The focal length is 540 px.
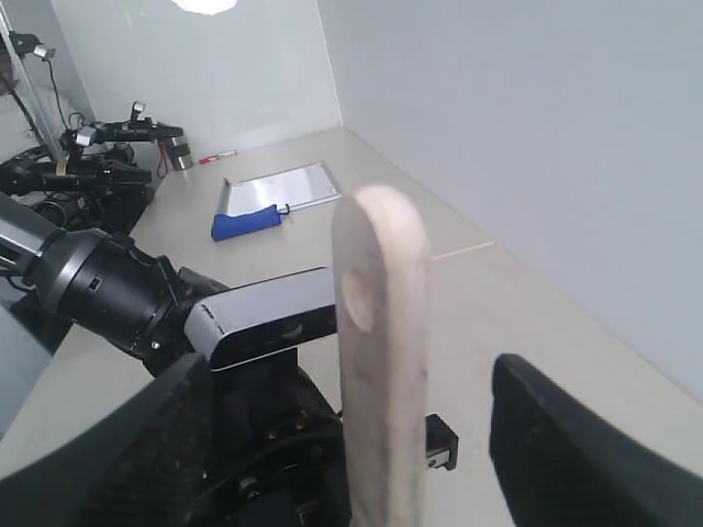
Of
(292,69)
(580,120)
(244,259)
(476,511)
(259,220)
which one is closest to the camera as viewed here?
(476,511)

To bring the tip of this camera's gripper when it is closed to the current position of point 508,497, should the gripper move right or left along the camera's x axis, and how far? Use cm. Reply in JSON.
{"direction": "right", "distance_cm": 3.1}

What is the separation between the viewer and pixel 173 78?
1752mm

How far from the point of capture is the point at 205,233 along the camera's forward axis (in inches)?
47.98

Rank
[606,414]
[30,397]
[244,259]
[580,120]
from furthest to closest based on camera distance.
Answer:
1. [244,259]
2. [30,397]
3. [580,120]
4. [606,414]

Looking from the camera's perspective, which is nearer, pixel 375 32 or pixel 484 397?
pixel 484 397

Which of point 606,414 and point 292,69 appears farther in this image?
point 292,69

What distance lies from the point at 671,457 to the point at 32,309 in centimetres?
131.5

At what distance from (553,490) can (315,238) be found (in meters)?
0.959

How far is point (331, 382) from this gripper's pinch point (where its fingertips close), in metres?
0.514

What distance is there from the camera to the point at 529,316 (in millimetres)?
654

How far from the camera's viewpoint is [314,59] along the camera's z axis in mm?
1813

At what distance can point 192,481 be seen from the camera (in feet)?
0.339

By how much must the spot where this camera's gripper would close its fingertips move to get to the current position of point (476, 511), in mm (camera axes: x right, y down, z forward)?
(100, 179, 309)

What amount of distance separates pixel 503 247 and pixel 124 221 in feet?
3.388

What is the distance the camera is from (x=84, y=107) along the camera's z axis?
168.9cm

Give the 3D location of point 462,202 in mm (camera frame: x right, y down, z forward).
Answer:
(200, -70, 956)

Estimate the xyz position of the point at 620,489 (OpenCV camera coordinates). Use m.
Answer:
(0.035, 0.032, 0.070)

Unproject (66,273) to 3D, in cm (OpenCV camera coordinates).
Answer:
(-17.1, 1.9, 33.0)

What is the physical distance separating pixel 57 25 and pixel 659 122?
5.603 feet

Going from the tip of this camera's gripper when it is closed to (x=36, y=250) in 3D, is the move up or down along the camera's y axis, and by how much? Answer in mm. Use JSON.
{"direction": "up", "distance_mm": 26}

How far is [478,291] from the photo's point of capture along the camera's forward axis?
732 mm

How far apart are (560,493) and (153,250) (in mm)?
1199

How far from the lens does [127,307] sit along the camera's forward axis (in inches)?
13.01

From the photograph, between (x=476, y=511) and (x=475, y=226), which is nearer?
(x=476, y=511)

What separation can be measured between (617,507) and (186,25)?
1.856 metres

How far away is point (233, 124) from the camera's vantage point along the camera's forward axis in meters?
1.853
